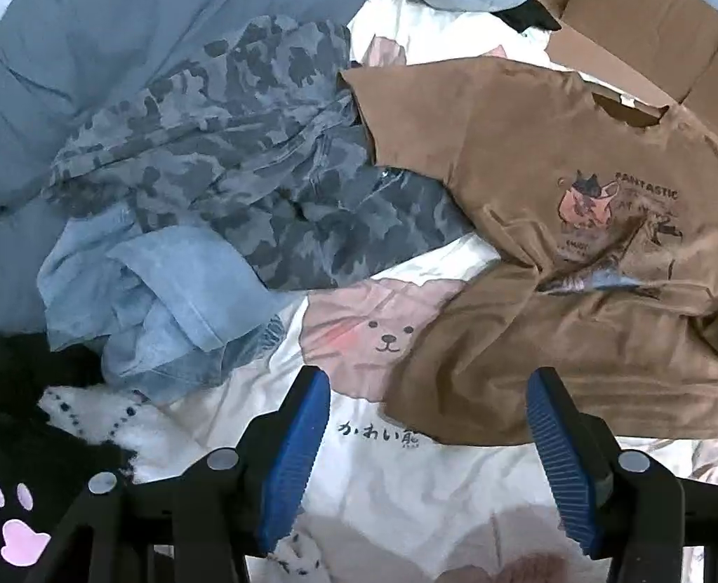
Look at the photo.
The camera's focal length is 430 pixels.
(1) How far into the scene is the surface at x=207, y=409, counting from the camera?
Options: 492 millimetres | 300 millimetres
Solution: 492 millimetres
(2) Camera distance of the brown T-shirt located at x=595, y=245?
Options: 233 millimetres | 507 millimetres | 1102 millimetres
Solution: 507 millimetres
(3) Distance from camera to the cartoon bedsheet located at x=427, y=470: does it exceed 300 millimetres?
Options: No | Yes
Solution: Yes
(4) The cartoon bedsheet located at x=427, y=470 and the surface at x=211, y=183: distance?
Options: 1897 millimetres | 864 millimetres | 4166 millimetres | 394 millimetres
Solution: 394 millimetres
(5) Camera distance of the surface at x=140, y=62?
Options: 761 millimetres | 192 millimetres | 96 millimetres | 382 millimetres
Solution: 382 millimetres
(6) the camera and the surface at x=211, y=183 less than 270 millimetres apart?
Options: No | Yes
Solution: No
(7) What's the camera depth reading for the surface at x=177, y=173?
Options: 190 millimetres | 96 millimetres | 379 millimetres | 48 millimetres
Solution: 379 millimetres
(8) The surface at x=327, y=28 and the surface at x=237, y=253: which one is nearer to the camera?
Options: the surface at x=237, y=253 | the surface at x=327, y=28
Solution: the surface at x=237, y=253
